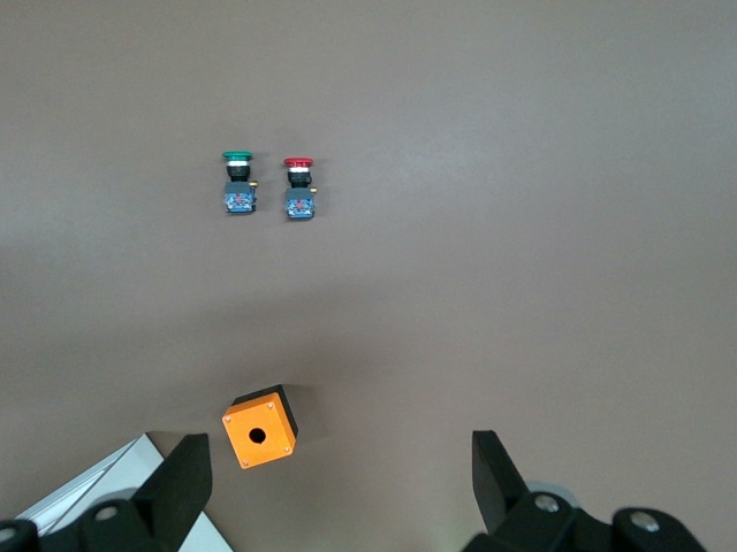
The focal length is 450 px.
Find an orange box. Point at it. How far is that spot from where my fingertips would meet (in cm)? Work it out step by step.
Where the fingertips would meet: pixel (341, 439), depth ≈ 16.4 cm
Orange box: pixel (259, 422), depth ≈ 58.6 cm
Forward = object depth − fingertip depth = 58.6 − 16.4 = 42.2 cm
Right of the fingertips ≈ -13.6 cm
Down from the fingertips ≈ 13.2 cm
Distance = √(forward² + right² + down²) = √(42.2² + (-13.6)² + 13.2²) = 46.3 cm
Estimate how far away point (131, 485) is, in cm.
55.9
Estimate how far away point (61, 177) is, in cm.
59.5
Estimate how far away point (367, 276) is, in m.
0.624
